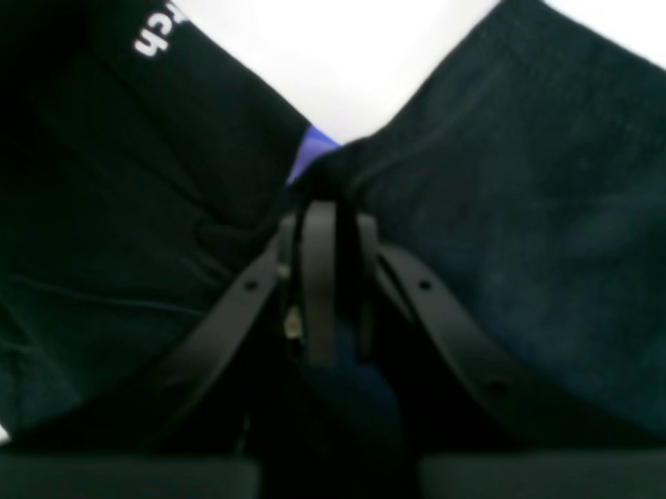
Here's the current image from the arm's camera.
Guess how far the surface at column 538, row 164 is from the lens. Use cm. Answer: The depth is 14.7 centimeters.
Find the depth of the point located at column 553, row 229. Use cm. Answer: 14.4 centimeters from the camera.
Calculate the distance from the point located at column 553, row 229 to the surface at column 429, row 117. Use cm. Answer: Around 6.5 centimeters.
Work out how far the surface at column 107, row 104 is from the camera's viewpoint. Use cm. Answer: I'd estimate 15.7 centimeters.
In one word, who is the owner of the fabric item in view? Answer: Unknown
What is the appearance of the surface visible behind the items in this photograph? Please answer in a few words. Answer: A plain, bright white surface.
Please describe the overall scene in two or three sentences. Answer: The photograph is a close view of dark, nearly black fabric with folds and creases, lying against a bright white background. Light-coloured lettering is partly visible near the upper left, and a small blue-violet patch shows close to the upper middle. The dark parts of a gripper extend into the view from the lower edge.
